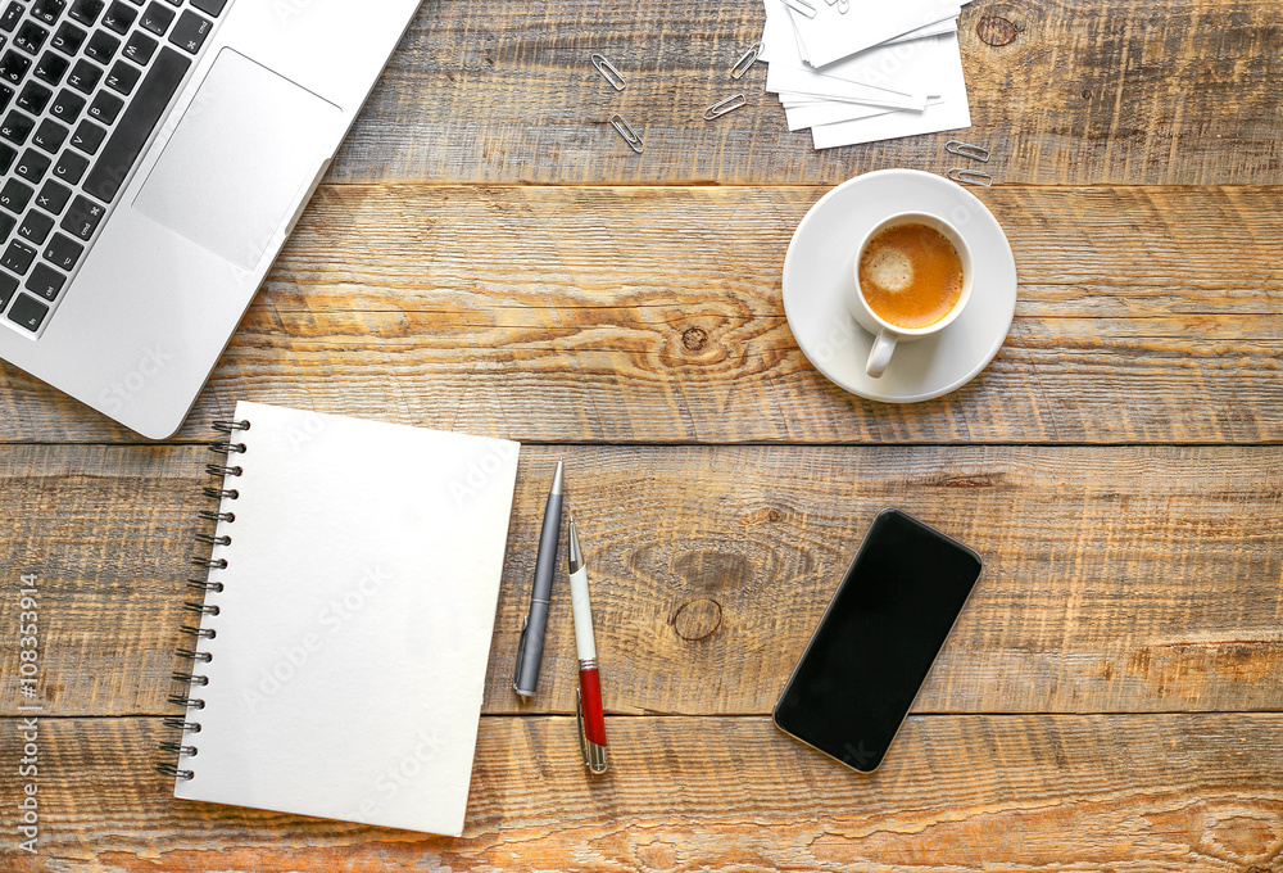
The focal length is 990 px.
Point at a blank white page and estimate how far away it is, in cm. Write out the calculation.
Location: (352, 619)
Edge pixels: (321, 815), (382, 426)
Span in the image = √((382 − 321)² + (815 − 426)²) = 394 px
Real span ≈ 21.6 cm
Depth = focal length × real span ÷ span in the image = 990 × 21.6 ÷ 394 = 54.3 cm
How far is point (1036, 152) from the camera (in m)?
0.566
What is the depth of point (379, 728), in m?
0.543
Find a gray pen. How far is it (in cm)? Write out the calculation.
Location: (540, 597)
Edge pixels: (522, 695), (561, 461)
Span in the image = √((561 − 522)² + (695 − 461)²) = 237 px
Real span ≈ 13.0 cm
Depth = focal length × real span ÷ span in the image = 990 × 13.0 ÷ 237 = 54.3 cm
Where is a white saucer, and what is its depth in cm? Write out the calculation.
Location: (835, 272)
Edge pixels: (799, 226), (997, 352)
Span in the image = √((997 − 799)² + (352 − 226)²) = 235 px
Real span ≈ 12.9 cm
Depth = focal length × real span ÷ span in the image = 990 × 12.9 ÷ 235 = 54.3 cm
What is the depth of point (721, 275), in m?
0.561
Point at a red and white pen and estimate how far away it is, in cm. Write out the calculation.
Location: (586, 664)
Edge pixels: (571, 515), (597, 772)
Span in the image = √((597 − 571)² + (772 − 515)²) = 258 px
Real span ≈ 14.2 cm
Depth = focal length × real span ÷ span in the image = 990 × 14.2 ÷ 258 = 54.5 cm
